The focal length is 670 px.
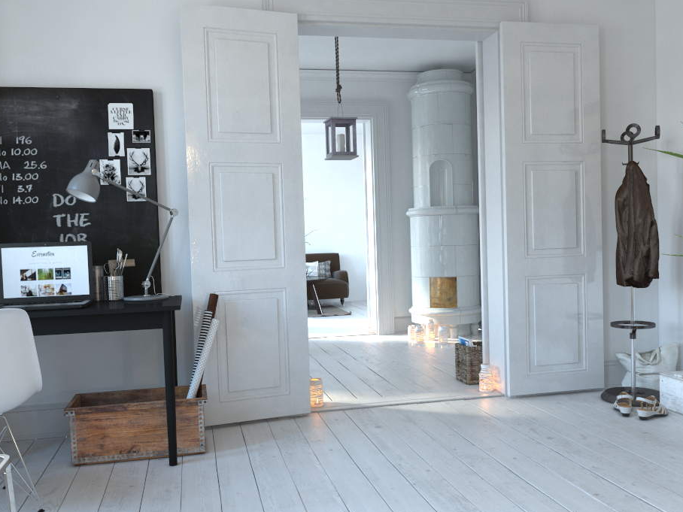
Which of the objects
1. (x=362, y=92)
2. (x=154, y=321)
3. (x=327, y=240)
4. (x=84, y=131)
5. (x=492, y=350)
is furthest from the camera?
(x=327, y=240)

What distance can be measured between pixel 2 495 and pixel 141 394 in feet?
2.76

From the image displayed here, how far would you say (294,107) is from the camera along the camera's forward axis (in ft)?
12.7

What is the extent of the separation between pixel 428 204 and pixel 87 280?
4178 mm

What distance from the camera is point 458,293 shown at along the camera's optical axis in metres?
6.76

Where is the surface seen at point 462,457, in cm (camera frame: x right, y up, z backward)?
(57, -94, -311)

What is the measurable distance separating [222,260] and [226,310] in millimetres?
283

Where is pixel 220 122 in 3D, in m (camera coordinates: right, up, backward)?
(-0.67, 0.74, -3.71)

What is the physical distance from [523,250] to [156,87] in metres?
2.41

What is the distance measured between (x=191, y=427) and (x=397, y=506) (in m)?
1.18

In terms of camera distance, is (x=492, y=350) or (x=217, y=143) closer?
(x=217, y=143)

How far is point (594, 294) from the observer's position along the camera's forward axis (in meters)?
4.31

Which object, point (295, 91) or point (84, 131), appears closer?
point (84, 131)

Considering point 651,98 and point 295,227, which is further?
point 651,98

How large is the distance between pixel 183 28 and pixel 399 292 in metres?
4.27

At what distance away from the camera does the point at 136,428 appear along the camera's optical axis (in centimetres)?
319

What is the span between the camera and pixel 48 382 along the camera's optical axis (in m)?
3.66

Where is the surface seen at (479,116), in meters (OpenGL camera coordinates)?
(0.92, 0.93, -4.50)

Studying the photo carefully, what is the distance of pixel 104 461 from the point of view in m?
3.16

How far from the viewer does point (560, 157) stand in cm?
424

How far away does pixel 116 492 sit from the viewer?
2.79 m

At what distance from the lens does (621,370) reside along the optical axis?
444 centimetres

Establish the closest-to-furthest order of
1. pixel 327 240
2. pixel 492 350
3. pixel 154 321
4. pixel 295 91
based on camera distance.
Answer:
1. pixel 154 321
2. pixel 295 91
3. pixel 492 350
4. pixel 327 240
